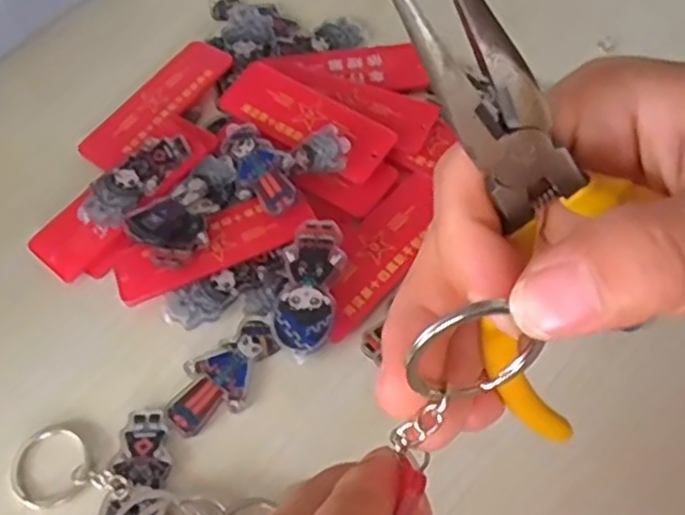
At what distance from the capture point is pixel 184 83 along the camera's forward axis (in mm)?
344

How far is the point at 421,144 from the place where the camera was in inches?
12.29

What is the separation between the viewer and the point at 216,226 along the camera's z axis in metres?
0.296

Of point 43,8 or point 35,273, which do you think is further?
point 43,8

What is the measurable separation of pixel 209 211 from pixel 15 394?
104 millimetres

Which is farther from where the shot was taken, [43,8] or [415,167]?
[43,8]

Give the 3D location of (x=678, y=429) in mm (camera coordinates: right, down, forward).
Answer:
(120, 61, 250)

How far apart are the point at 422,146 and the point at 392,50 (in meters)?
0.067

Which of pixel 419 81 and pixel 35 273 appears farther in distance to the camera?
pixel 419 81

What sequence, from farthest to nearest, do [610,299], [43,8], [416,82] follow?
[43,8] → [416,82] → [610,299]

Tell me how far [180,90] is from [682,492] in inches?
10.76

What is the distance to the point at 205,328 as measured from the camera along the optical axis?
0.275 m

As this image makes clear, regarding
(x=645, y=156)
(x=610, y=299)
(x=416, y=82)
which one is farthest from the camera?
(x=416, y=82)

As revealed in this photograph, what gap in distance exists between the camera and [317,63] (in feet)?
1.136

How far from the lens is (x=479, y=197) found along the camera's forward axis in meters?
0.143

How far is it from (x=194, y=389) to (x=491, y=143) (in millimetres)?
170

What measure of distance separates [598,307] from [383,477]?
0.061 m

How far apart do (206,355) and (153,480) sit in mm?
49

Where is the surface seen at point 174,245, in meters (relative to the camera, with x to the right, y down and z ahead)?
(-0.068, -0.005, 0.287)

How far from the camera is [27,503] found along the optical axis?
9.67 inches

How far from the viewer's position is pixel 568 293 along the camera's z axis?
0.127m

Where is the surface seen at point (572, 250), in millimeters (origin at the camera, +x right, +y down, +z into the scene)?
(42, -1, 128)

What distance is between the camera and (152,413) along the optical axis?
259 mm
